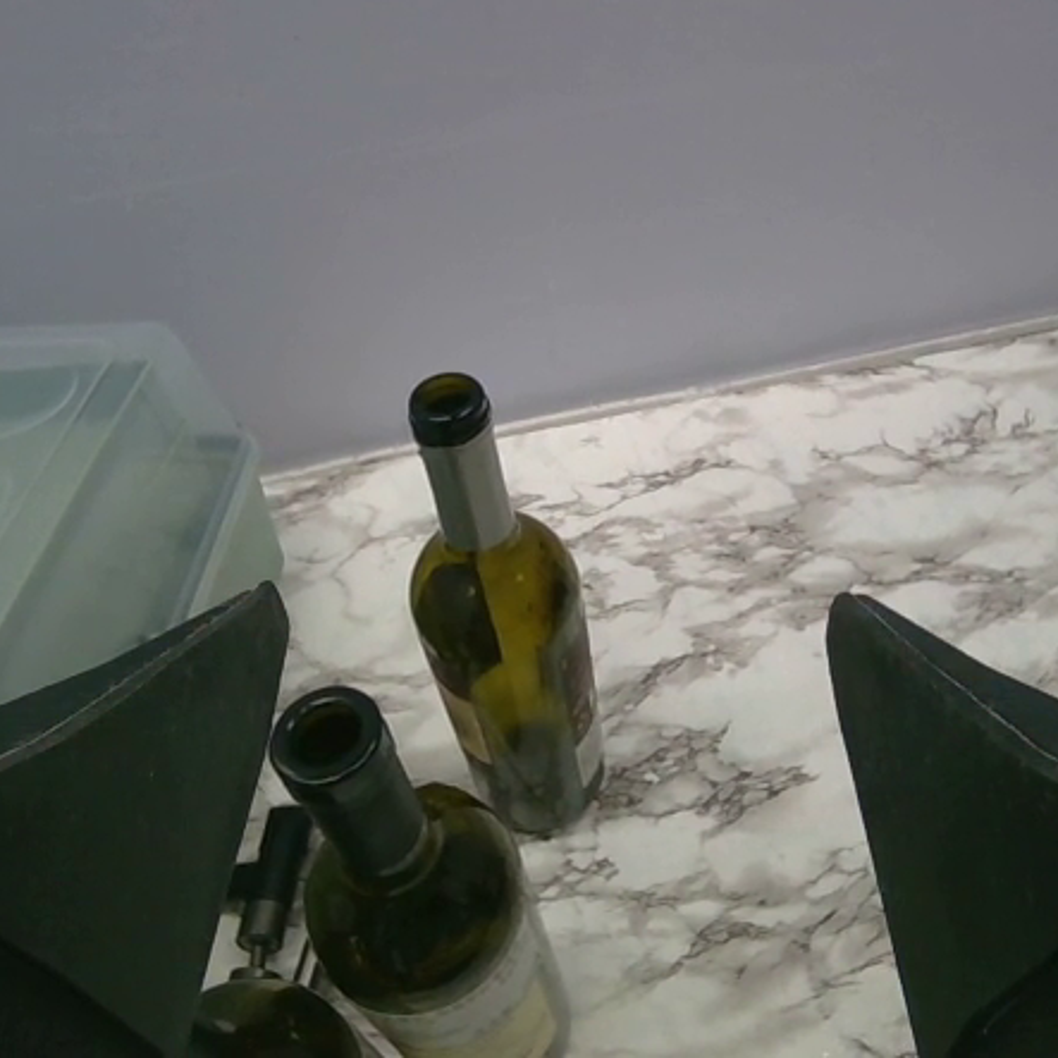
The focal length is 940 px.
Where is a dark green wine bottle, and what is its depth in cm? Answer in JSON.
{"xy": [423, 920], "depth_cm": 28.9}
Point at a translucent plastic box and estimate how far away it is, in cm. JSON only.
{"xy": [46, 497], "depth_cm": 43.0}
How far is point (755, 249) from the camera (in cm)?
69.1
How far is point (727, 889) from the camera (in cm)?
48.9
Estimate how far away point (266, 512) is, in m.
0.615
